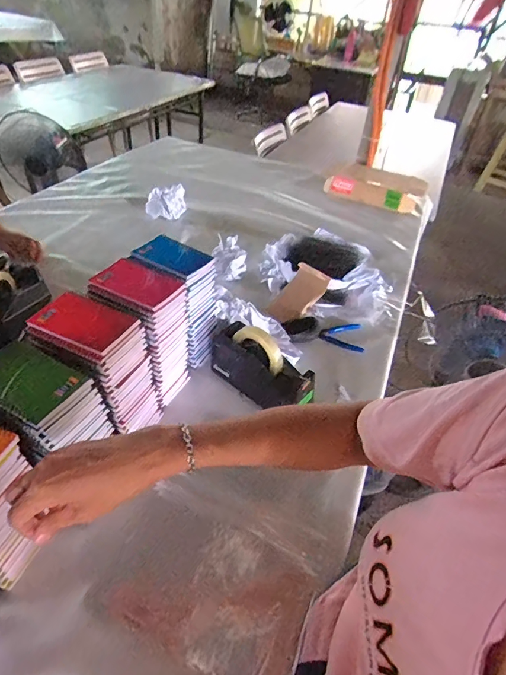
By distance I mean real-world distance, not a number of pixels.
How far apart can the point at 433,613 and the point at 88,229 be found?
120.0cm

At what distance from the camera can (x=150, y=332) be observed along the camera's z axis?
0.620 metres

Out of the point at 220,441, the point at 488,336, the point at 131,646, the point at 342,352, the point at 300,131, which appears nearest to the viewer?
the point at 220,441

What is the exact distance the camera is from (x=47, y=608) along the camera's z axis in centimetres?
48.3

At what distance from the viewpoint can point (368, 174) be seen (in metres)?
1.424

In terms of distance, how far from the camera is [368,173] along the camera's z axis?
1426mm

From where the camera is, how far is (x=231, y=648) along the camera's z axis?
487 millimetres

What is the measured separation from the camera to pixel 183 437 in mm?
367

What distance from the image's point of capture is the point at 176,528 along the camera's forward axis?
59.4cm

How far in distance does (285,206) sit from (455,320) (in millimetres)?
669

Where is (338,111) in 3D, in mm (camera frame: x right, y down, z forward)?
(491, -1306, 2353)

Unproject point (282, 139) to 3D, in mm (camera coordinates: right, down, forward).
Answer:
(156, -1030, 2122)

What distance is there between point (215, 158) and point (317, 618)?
1621mm

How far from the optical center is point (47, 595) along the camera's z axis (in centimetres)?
49.2

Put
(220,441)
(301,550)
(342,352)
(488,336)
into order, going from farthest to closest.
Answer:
1. (488,336)
2. (342,352)
3. (301,550)
4. (220,441)

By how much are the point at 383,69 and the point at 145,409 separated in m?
1.344

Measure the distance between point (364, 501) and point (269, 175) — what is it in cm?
129.6

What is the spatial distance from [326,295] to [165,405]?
1.610 ft

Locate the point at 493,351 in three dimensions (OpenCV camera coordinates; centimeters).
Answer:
(59.8, 3.5, 101.3)

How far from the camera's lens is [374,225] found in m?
1.287

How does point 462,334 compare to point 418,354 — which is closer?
point 462,334

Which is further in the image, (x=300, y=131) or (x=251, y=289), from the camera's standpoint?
(x=300, y=131)

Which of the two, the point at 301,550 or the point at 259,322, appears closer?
the point at 301,550
